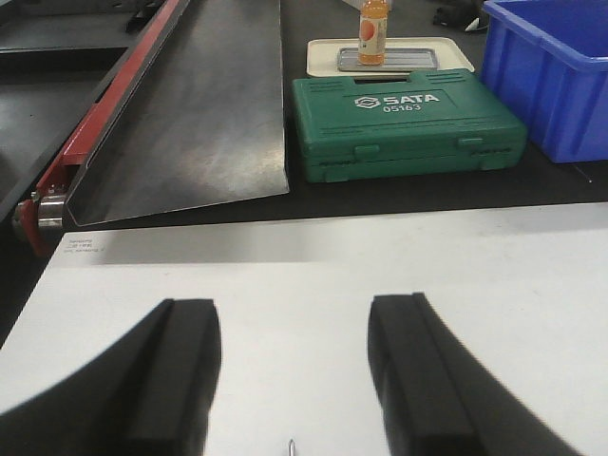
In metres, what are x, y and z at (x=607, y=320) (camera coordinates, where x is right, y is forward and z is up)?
(0.366, 0.550, -0.131)

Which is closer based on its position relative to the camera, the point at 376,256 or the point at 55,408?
the point at 55,408

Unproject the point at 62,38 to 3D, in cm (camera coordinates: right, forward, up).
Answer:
(-86.1, 176.6, 63.6)

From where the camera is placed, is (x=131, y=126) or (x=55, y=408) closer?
(x=55, y=408)

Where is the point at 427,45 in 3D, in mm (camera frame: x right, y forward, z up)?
(344, 1212, 420)

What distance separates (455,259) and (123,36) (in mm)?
1568

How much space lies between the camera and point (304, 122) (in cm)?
74.2

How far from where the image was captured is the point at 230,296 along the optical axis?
597 mm

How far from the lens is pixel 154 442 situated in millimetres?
75

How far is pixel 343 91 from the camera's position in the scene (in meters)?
0.824

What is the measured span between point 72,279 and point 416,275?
1.496ft

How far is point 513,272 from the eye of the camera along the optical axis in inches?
24.32

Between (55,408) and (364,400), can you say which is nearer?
(55,408)

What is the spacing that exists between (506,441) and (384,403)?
36 millimetres

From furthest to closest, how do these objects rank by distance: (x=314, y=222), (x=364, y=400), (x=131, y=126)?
(x=131, y=126)
(x=314, y=222)
(x=364, y=400)

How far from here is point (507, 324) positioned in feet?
1.805

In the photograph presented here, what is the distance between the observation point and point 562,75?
68.4 centimetres

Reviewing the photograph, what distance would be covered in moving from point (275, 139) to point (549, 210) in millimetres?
434

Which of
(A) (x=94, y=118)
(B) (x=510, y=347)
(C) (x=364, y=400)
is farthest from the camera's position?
(A) (x=94, y=118)

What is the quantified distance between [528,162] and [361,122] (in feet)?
0.919

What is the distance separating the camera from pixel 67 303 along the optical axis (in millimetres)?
597

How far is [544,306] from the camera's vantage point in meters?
0.570

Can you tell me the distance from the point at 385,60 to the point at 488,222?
0.582 meters
